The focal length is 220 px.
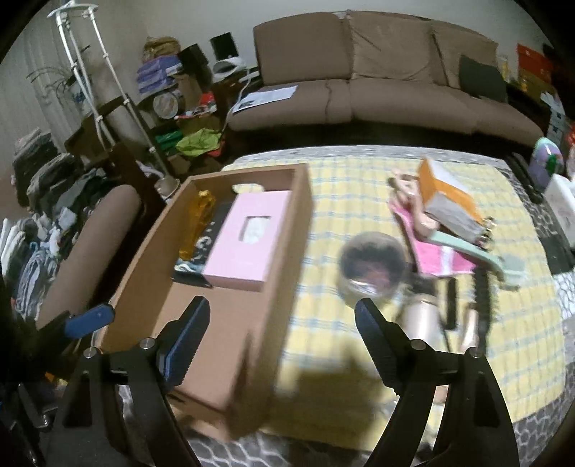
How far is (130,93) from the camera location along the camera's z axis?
3.706ft

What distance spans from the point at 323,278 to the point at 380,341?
21.7cm

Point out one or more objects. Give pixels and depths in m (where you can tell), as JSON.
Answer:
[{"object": "pink tissue box", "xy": [247, 244], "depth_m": 0.314}, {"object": "glass jar", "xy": [374, 266]}, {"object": "brown sofa", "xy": [377, 82], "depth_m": 0.885}, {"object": "yellow checked cloth", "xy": [341, 186], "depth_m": 0.405}]

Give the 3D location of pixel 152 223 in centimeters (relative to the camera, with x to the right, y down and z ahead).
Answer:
(-55.1, -6.6, 82.3)

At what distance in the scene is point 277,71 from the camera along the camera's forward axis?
3.823ft

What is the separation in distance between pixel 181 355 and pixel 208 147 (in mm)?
1332

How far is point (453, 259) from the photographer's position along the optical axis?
24.0cm

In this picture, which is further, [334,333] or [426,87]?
[426,87]

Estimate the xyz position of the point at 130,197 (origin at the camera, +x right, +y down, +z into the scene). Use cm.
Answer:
(-58.9, -16.1, 70.4)

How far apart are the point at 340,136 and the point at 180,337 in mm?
1030

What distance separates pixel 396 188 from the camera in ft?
1.223

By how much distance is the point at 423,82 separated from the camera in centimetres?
85.1

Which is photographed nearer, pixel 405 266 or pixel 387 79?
pixel 405 266

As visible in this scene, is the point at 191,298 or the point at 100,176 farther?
the point at 100,176

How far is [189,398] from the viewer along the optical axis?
21.9 cm

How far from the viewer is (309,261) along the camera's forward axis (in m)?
0.322

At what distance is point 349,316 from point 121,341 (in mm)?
322

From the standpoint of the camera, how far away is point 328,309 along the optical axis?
0.878 ft
